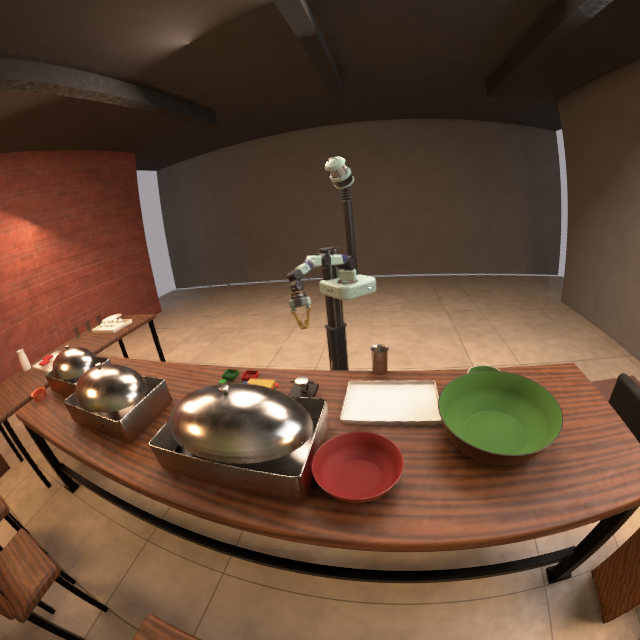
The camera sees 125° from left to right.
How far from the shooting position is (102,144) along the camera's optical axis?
3.474 meters

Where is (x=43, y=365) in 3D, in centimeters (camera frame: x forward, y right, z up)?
(178.2, -248.4, -40.9)

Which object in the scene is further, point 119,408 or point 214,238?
point 214,238

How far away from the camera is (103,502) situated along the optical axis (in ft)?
4.630

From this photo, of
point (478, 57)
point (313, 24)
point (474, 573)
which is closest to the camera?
point (474, 573)

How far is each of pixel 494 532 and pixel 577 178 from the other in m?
5.055

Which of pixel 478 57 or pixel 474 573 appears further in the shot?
pixel 478 57

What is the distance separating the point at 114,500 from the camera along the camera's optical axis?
1.217 meters

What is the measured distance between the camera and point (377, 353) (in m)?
1.347

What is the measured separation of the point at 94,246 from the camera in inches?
156.43

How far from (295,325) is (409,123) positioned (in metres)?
4.950

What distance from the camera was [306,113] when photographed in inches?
180.31

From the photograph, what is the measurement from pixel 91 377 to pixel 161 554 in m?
1.090

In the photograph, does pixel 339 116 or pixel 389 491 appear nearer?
pixel 389 491

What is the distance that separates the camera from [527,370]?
3.986 feet

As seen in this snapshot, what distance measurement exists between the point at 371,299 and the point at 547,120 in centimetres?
550.0

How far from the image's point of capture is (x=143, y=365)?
1.727m

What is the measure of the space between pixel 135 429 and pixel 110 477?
25.4 cm

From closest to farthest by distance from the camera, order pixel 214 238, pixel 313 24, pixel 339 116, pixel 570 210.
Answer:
pixel 313 24 < pixel 570 210 < pixel 339 116 < pixel 214 238

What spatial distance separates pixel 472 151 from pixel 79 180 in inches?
303.10

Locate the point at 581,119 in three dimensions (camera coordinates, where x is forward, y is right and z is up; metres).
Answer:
(2.319, 3.827, 2.934)

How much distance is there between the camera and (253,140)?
19.463 ft

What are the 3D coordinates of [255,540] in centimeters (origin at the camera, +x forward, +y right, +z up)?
(128.5, -35.9, -122.7)
